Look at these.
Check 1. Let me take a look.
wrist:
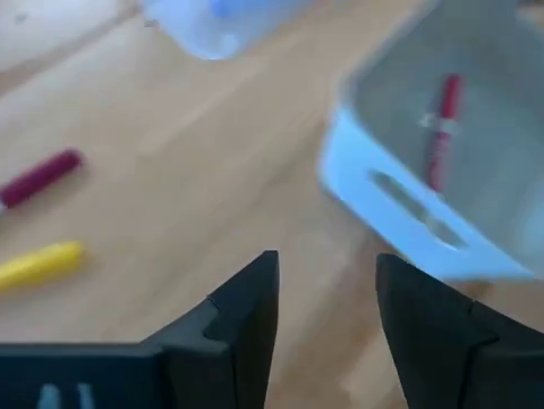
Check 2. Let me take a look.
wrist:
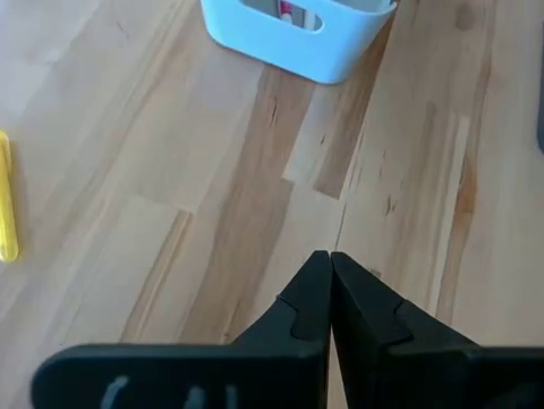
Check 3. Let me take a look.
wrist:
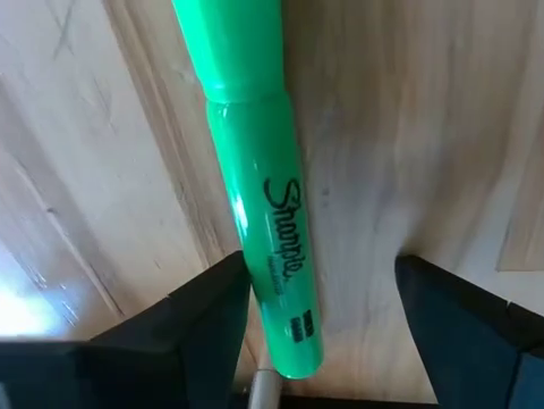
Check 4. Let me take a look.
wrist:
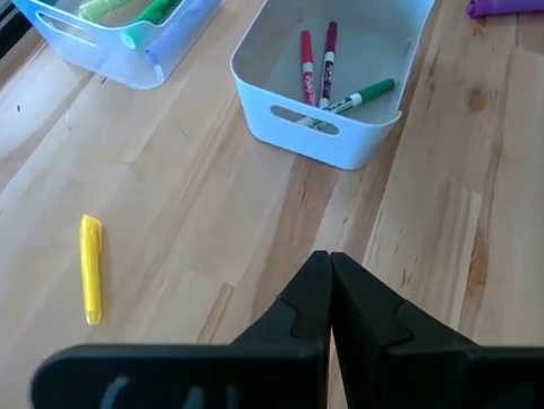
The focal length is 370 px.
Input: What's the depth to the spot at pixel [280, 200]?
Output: 32.5cm.
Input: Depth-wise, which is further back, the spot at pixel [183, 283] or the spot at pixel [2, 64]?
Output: The spot at pixel [2, 64].
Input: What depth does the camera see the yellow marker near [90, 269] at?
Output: 29.6cm.
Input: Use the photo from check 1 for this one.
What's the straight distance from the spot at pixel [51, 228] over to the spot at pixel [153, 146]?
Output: 7.4cm.
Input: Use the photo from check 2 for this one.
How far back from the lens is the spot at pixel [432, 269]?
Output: 25.2cm.
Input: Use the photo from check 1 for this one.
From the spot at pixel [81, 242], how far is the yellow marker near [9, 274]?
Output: 3.5cm.
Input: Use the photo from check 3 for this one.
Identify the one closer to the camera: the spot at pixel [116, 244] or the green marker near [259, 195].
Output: The green marker near [259, 195].
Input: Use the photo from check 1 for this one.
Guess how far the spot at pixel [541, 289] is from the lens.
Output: 23.8cm.
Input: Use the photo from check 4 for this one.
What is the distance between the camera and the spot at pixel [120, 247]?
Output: 31.0cm.
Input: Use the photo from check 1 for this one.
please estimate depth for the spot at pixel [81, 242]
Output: 21.4cm.
